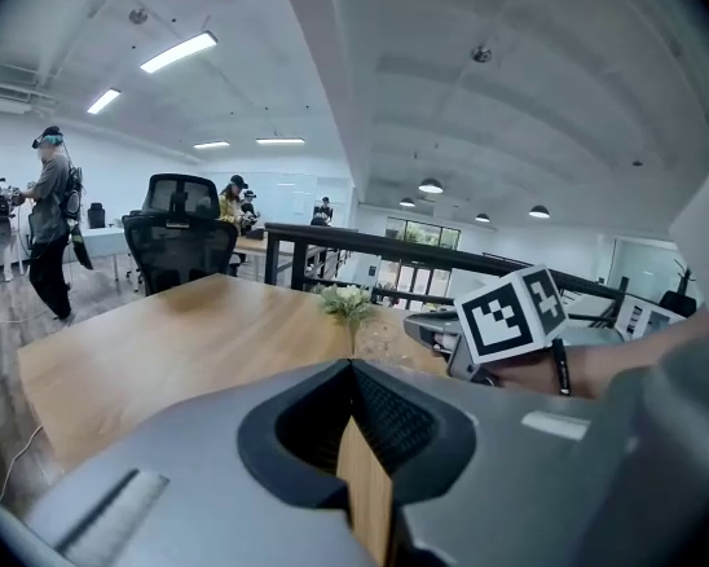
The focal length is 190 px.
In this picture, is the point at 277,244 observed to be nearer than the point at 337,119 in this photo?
Yes

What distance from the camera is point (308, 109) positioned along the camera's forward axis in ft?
11.586

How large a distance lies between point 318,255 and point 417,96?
3538 millimetres

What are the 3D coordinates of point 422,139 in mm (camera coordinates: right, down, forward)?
(1770, -3708, 4119)

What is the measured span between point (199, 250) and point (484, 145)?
19.075 ft

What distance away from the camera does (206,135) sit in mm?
4058

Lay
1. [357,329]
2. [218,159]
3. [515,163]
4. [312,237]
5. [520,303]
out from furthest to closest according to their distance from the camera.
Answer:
1. [218,159]
2. [515,163]
3. [312,237]
4. [357,329]
5. [520,303]

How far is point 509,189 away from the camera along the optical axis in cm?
477.1

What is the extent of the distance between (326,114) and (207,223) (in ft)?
15.954

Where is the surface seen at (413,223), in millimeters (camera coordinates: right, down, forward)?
(2006, -2033, 6264)

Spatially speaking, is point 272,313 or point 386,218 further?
point 386,218

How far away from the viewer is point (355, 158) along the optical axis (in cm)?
306.0

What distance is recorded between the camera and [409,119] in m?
3.461

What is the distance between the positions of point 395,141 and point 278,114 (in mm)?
3193

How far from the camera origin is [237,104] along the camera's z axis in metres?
3.082

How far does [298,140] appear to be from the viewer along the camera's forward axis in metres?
3.910

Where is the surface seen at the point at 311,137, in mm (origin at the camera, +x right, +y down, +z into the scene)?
(-1230, -4077, 4566)

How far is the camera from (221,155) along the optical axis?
4.590 meters

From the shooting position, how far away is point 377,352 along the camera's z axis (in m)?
0.457

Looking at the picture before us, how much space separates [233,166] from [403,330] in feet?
21.947

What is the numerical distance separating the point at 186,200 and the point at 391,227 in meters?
6.371

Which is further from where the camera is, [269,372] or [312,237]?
[312,237]

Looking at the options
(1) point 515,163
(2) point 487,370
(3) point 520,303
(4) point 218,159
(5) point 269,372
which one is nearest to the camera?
(3) point 520,303
